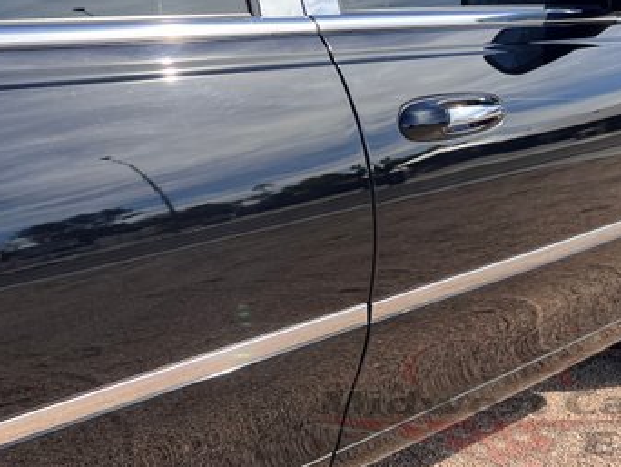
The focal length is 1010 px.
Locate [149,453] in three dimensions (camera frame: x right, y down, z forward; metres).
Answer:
(-0.28, 0.38, 1.73)

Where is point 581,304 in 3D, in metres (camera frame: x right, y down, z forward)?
(0.68, 0.18, 2.65)

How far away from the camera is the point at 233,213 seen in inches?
66.2

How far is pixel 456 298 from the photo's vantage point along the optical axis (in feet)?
7.25

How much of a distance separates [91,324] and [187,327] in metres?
0.20

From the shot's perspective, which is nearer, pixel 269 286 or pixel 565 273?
pixel 269 286

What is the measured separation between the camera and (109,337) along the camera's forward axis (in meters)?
1.57

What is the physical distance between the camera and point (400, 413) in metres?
2.25

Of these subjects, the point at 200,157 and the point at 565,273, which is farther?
the point at 565,273

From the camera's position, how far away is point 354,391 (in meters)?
2.08

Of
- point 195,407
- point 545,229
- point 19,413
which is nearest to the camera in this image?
point 19,413

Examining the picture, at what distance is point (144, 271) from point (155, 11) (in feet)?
1.60

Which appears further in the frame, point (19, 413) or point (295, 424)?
point (295, 424)

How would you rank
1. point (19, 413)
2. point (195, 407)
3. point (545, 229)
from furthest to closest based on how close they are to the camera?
point (545, 229) → point (195, 407) → point (19, 413)

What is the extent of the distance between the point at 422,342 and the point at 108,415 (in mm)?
802

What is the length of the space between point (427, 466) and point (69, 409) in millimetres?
1596

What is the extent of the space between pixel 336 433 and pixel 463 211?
1.72 ft

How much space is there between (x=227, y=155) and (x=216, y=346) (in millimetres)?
333

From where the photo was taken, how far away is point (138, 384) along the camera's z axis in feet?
5.40

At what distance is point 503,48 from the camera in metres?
2.25

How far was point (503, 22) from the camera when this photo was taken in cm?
230

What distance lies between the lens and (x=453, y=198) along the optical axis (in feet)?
6.81

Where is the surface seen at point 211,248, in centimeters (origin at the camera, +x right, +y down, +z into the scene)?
(-16, 2, 166)
